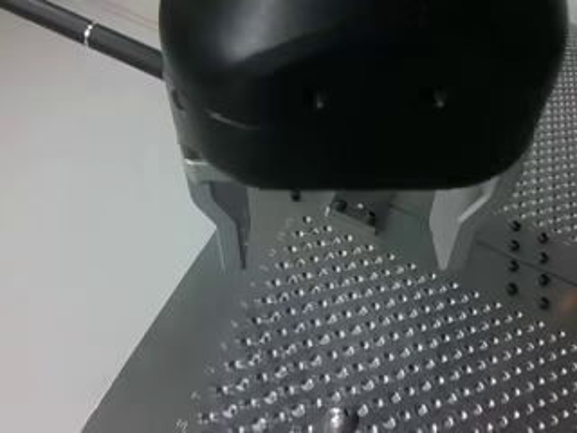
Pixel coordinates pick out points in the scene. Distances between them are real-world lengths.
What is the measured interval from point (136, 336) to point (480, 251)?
318 millimetres

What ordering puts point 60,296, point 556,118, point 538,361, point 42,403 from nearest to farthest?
1. point 42,403
2. point 60,296
3. point 538,361
4. point 556,118

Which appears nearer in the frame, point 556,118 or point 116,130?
point 116,130

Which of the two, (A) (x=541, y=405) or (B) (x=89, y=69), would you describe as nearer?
(A) (x=541, y=405)

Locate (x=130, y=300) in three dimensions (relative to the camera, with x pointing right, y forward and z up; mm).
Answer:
(-113, 393, -60)

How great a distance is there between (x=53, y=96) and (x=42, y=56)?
0.227 feet

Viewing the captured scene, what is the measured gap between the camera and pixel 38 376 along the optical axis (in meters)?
0.34

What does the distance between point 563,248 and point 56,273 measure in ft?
1.54

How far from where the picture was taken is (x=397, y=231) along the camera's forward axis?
500 millimetres

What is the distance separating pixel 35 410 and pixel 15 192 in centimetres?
18.7

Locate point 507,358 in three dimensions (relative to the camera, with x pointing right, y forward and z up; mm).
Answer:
(175, 433, -113)

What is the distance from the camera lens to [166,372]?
0.35 meters

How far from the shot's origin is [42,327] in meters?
0.36

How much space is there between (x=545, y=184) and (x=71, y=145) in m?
0.50

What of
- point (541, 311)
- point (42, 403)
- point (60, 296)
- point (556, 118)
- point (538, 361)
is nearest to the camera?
point (42, 403)

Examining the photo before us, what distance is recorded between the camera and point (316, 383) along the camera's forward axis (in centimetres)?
37.1

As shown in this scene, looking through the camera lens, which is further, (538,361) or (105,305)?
(538,361)

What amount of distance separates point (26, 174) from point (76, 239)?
3.16 inches

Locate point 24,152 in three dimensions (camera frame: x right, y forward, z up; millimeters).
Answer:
(-222, 471, 54)

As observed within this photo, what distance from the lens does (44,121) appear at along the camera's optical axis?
1.654 ft

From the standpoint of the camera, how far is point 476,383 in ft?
1.34

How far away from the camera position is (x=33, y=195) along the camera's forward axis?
440 millimetres

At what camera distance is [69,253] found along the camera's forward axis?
409mm
